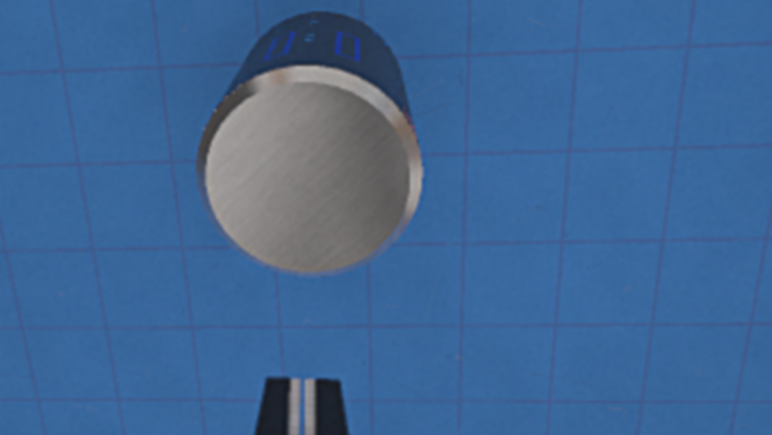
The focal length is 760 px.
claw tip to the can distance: 4.7 in
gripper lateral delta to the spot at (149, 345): left: 3.3 in
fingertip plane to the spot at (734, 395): 8.6 in
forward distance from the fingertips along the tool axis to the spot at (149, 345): 9.2 in
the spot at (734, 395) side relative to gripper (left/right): right
